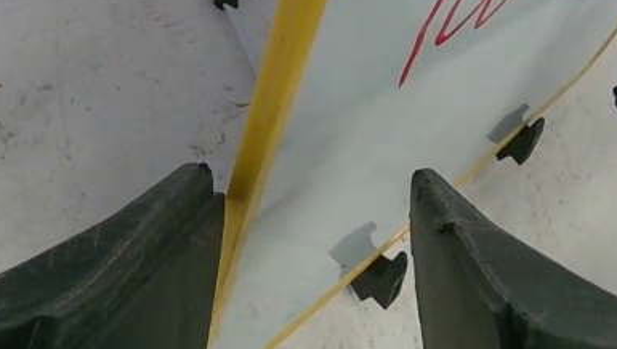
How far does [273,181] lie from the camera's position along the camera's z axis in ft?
0.486

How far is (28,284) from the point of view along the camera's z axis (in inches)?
3.38

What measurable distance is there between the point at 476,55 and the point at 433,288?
0.365ft

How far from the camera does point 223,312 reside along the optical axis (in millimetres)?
194

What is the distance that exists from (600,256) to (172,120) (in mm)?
381

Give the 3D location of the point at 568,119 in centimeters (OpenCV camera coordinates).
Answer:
(19.3, -4.1, 50.6)

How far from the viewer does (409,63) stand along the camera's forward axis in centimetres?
16.1

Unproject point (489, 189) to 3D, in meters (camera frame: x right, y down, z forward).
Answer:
(0.115, 0.009, 0.438)

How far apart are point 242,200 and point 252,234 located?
17mm

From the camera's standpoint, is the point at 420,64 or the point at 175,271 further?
the point at 420,64

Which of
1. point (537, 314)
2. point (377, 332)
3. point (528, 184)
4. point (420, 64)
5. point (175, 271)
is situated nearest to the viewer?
point (537, 314)

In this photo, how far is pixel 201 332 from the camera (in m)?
0.133

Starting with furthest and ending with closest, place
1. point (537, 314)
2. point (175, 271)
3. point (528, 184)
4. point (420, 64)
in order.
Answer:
point (528, 184) → point (420, 64) → point (175, 271) → point (537, 314)

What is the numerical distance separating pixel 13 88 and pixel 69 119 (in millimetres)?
23

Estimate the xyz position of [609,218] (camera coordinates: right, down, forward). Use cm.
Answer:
(24.0, 3.5, 54.7)

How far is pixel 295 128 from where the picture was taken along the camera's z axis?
135 mm

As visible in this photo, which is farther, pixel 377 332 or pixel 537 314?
pixel 377 332

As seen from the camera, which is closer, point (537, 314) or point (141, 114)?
point (537, 314)

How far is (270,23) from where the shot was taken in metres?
0.324

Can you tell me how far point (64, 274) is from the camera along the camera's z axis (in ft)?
0.292

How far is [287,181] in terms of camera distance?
155mm

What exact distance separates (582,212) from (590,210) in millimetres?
14

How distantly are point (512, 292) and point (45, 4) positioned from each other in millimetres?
226
